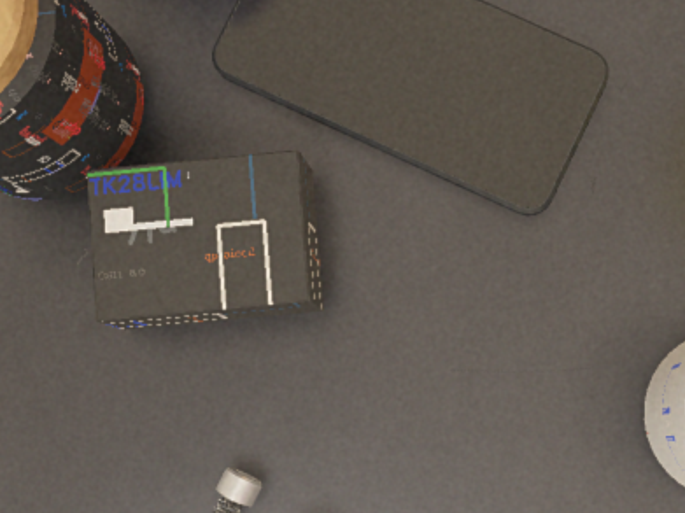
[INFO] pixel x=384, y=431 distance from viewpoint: 19.3 in
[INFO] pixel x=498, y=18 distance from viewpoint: 19.7 in
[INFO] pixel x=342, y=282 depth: 19.7 in
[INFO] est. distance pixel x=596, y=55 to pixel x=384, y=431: 6.8 in
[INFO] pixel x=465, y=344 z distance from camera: 19.3 in
